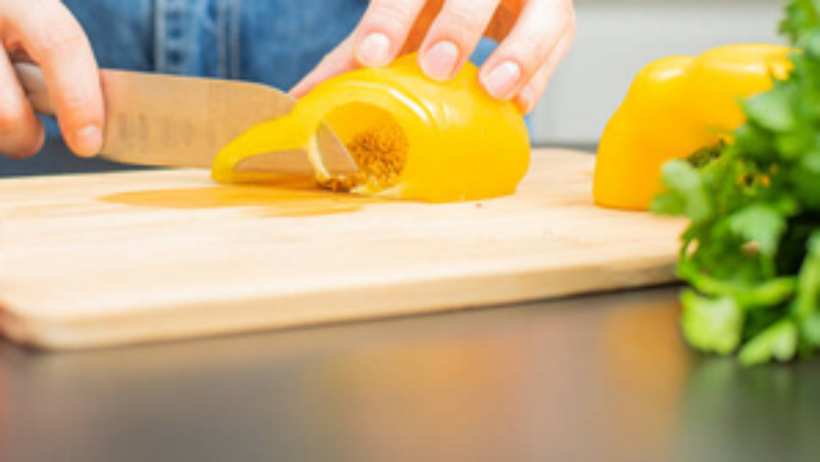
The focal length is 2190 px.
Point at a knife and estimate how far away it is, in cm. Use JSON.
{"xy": [188, 119], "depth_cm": 91.1}
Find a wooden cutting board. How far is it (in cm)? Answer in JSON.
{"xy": [290, 254], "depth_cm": 74.9}
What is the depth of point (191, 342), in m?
0.678
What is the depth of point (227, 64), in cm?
102.3
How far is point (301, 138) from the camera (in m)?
0.877
